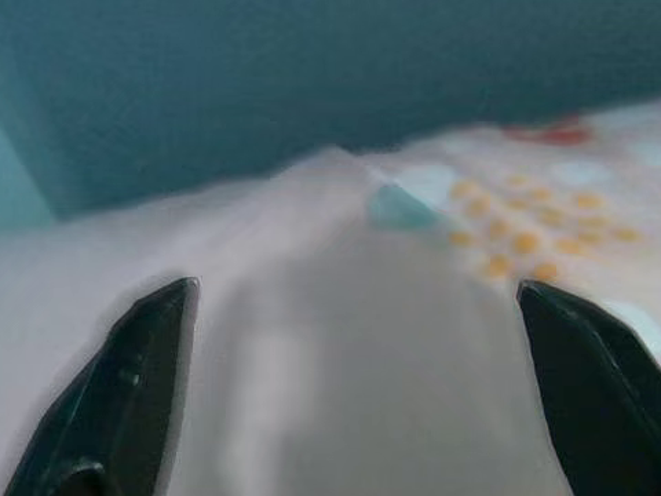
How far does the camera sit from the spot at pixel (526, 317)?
9.8 cm

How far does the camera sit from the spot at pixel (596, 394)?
8.3 cm

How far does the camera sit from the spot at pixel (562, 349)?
9.2 cm

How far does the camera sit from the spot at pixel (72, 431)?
7.0 cm

